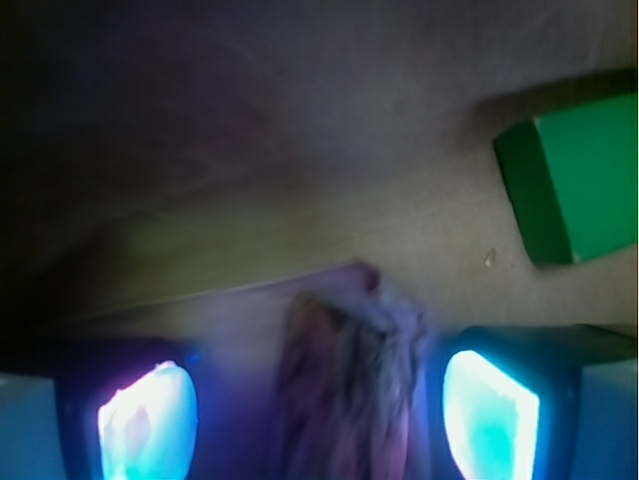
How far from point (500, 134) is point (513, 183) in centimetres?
1.1

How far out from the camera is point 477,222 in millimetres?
73

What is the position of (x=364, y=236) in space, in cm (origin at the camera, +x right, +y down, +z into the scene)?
(1.3, -0.2, 7.2)

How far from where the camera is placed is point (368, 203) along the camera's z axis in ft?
0.236

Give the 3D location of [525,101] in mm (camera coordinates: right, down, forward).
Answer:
(49, -31, 68)

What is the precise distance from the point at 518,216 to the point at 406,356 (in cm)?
4.0

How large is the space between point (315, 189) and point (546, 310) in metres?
0.058

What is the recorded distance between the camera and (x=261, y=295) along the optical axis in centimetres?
7.1

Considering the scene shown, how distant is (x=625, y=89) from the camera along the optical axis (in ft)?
0.220

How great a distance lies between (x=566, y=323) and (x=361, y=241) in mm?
50

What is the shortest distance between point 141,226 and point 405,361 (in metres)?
0.061

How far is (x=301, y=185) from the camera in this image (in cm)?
6.9

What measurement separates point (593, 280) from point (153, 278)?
0.325ft

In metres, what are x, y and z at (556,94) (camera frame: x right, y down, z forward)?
(0.056, -0.033, 0.068)

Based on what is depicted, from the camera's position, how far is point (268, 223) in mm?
70

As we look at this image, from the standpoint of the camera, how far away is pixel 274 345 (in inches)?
2.77

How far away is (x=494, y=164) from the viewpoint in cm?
7.3

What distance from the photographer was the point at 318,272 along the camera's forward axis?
7.1 centimetres
